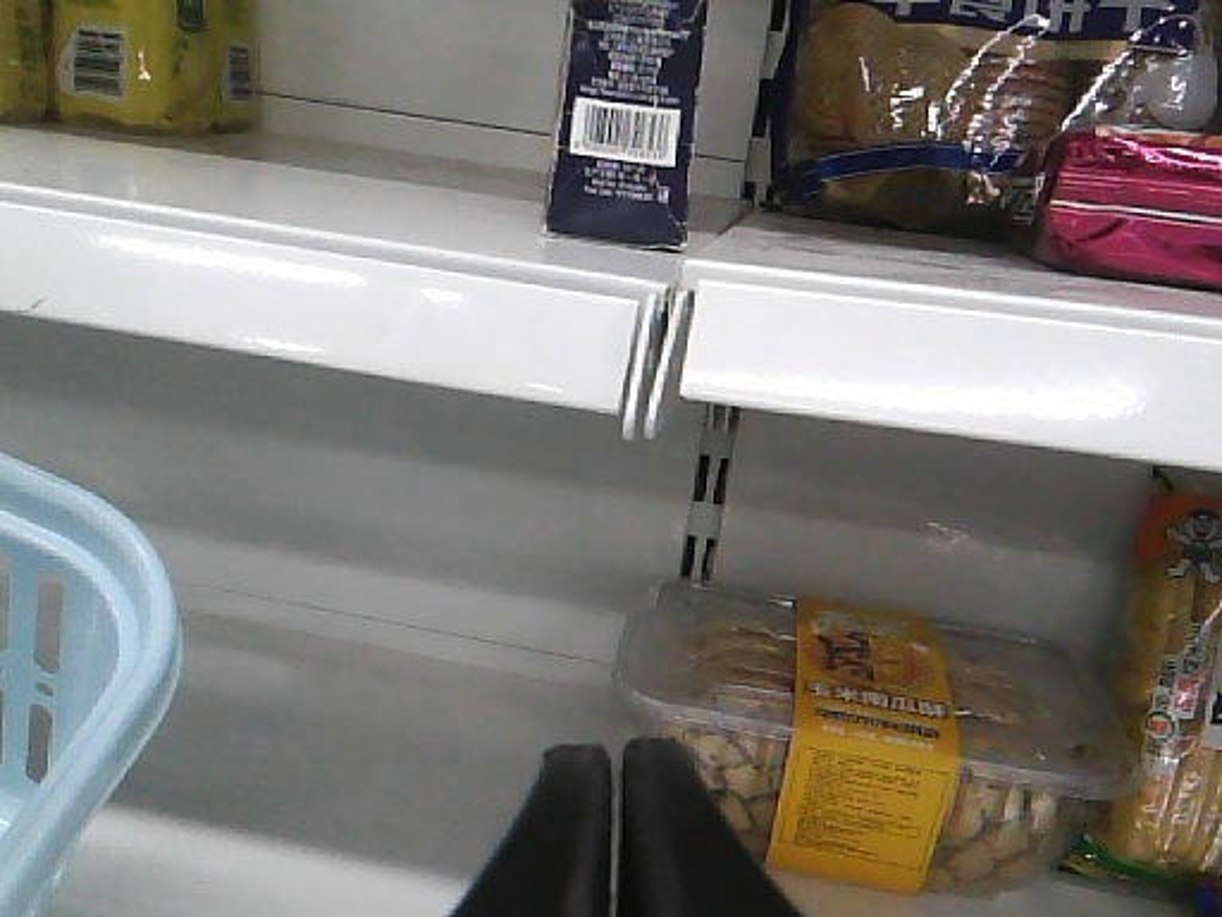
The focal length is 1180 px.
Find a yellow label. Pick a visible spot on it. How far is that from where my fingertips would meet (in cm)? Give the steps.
Where the fingertips would meet: at (609, 828), depth ≈ 12.0 cm
Yellow label: at (874, 743), depth ≈ 51.9 cm
Ahead = object depth − fingertip depth = 51.9 − 12.0 = 39.9 cm
Right of the fingertips ≈ 11.6 cm
Down from the fingertips ≈ 6.3 cm
Distance = √(ahead² + right² + down²) = √(39.9² + 11.6² + 6.3²) = 42.0 cm
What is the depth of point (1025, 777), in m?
0.519
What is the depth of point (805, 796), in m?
0.538
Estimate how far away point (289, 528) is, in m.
0.726
